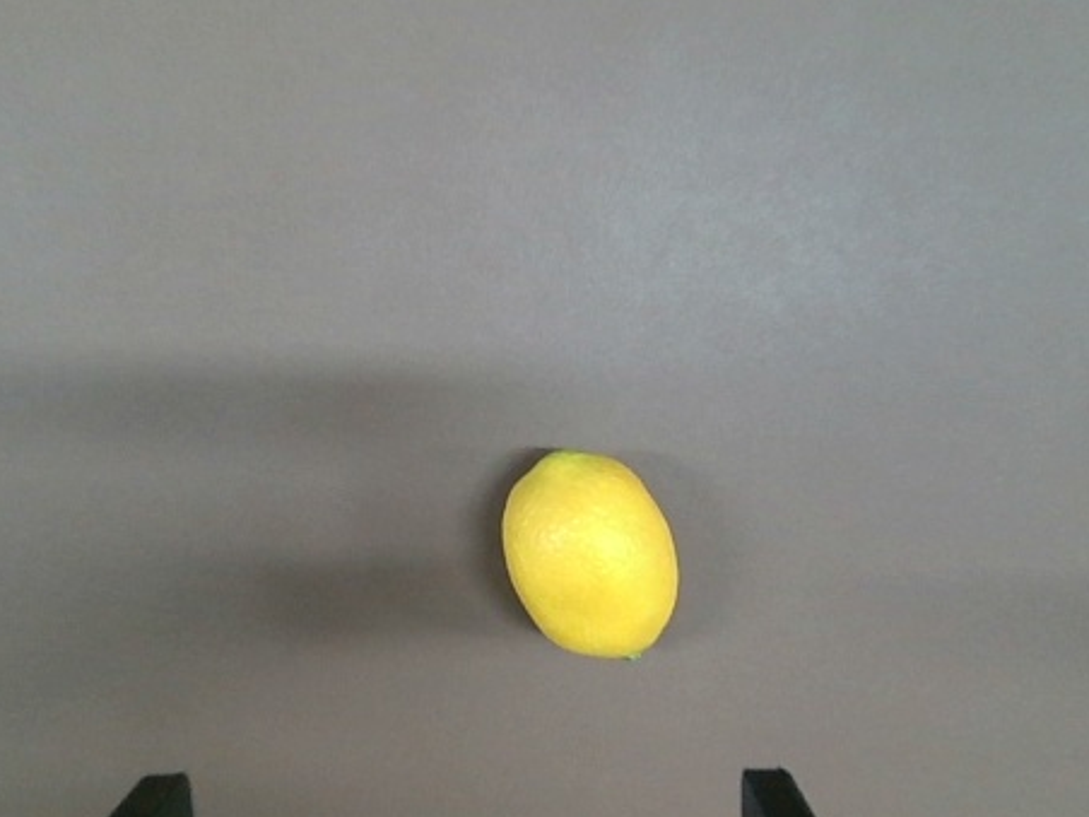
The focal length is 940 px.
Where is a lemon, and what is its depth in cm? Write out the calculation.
Position in the image: (589, 555)
Edges: (590, 454), (590, 656)
Size in pixels = 656 − 454 = 202 px
True size ≈ 7.6 cm
Distance from the camera = focal length × true size ÷ size in pixels = 940 × 7.6 ÷ 202 = 35.4 cm
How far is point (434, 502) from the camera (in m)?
0.39
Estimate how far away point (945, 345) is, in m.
0.38
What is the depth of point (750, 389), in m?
0.38
